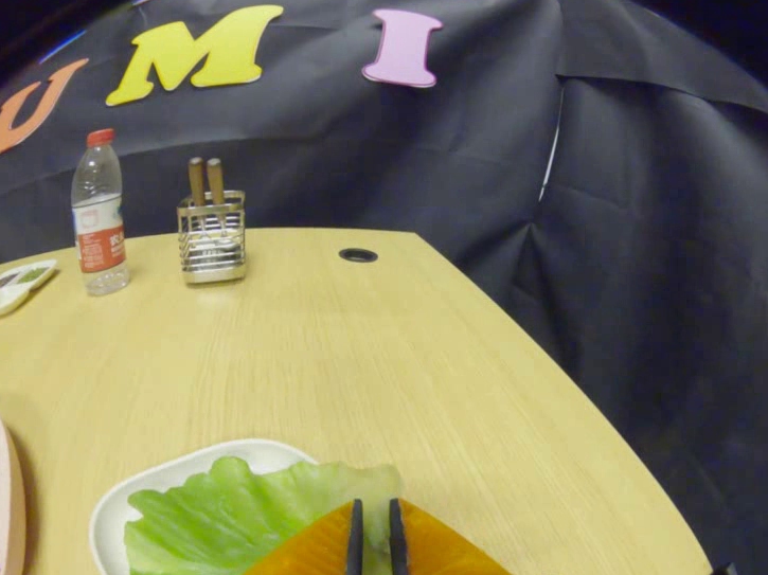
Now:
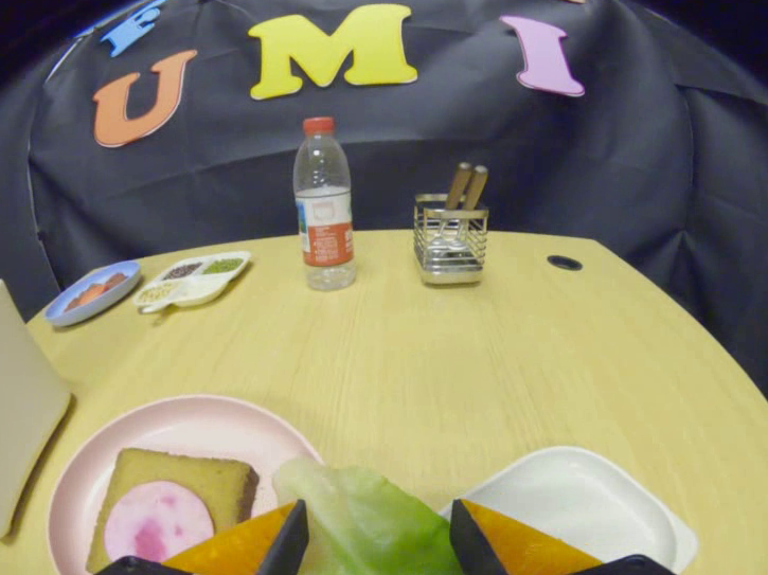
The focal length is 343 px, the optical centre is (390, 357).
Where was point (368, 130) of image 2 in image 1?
[195, 132]
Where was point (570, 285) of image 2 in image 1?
[355, 278]
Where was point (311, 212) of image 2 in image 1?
[80, 220]
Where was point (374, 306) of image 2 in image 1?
[126, 310]
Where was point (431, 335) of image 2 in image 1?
[155, 337]
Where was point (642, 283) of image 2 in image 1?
[447, 274]
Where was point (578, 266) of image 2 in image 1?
[373, 258]
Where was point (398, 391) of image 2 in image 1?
[98, 393]
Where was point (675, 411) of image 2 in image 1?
[419, 421]
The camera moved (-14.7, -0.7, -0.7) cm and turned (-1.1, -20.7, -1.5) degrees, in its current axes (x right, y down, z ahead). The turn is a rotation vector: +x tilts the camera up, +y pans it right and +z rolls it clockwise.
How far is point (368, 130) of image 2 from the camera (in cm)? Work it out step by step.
Match in image 1: (195, 132)
Lens distortion: too large to triangulate
Estimated depth: about 54.0 cm
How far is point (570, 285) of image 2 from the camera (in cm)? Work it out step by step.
Match in image 1: (355, 278)
Lens distortion: too large to triangulate
Estimated depth: about 40.2 cm
